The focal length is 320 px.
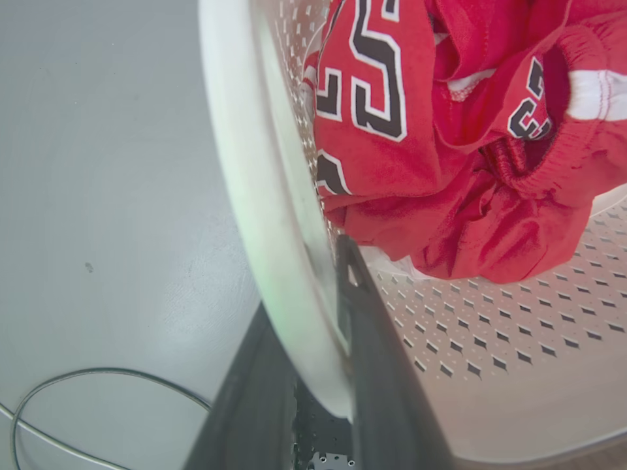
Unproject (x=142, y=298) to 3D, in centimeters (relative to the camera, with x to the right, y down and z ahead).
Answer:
(-22.2, 8.2, 42.4)

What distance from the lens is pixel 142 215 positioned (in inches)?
15.88

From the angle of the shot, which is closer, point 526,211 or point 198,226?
point 526,211

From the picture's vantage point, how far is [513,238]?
21.9 centimetres

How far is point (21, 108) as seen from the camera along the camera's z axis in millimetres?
376

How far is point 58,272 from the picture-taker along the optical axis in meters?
0.420

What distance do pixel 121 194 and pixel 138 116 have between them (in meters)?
0.097

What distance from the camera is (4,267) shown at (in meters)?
0.419

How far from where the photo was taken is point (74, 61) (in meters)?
0.353

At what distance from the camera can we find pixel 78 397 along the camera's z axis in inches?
17.78

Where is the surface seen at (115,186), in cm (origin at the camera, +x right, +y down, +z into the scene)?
(-24.2, -6.0, 39.6)

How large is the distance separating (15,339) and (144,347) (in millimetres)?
179

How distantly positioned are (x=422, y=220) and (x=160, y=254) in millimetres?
337

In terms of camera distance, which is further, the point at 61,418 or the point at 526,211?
the point at 61,418

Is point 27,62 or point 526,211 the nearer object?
point 526,211

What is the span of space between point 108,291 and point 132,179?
0.493 ft

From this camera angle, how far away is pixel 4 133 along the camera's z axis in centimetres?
38.3

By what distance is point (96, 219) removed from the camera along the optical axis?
15.98 inches

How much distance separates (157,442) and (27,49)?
1.609ft

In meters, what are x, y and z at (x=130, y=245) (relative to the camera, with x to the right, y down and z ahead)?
(-0.231, 0.013, 0.411)

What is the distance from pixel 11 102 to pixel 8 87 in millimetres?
17
